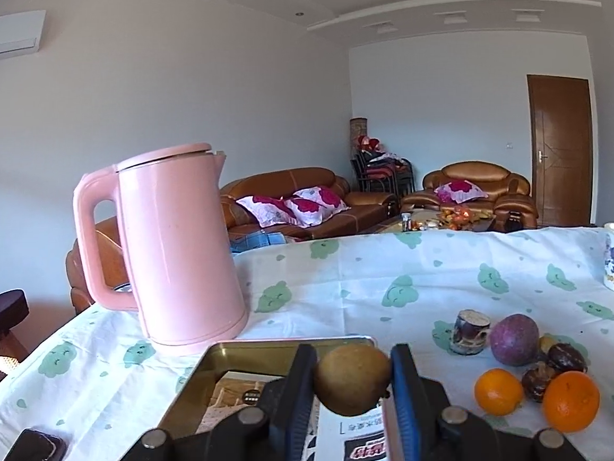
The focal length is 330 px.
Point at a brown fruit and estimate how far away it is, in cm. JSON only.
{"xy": [353, 381], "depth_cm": 10.0}
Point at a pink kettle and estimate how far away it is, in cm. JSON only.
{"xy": [176, 248], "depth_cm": 30.8}
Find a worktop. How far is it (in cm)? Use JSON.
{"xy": [468, 269], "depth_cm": 47.1}
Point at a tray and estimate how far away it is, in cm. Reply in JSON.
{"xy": [235, 352], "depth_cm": 27.5}
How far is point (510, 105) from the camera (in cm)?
349.4
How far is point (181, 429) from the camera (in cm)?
19.4
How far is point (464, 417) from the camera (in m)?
0.075
